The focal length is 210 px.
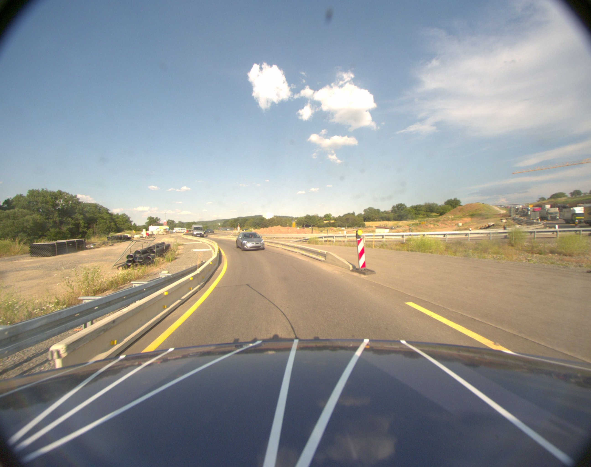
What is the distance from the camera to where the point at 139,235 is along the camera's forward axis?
4578 cm

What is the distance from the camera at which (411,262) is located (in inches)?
358

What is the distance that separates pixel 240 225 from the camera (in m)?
71.0

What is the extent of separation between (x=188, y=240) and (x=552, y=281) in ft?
110

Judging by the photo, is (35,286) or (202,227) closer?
(35,286)

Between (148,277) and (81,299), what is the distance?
2501mm

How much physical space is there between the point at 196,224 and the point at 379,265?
41.6 m

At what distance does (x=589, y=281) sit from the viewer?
5.28m

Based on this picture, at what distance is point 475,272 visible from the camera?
6.71 m

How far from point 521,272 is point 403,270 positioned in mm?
3232

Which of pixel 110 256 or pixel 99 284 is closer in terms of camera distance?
pixel 99 284

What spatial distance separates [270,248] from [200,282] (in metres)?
11.9

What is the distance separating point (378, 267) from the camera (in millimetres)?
8393

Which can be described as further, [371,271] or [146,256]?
[146,256]

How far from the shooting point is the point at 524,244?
1878 centimetres

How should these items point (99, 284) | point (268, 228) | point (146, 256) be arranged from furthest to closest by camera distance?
1. point (268, 228)
2. point (146, 256)
3. point (99, 284)

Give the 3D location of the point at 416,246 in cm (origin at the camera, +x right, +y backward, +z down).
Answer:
(821, -1428, 75)

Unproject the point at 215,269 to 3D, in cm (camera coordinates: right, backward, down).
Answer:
(-361, -922, 151)

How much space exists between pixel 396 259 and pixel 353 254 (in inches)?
108

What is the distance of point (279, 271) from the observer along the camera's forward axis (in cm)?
867

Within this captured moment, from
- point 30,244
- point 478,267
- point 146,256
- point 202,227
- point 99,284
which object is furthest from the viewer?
point 202,227

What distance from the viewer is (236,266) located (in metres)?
10.2

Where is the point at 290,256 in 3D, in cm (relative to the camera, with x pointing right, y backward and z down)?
(-37, -1281, 130)
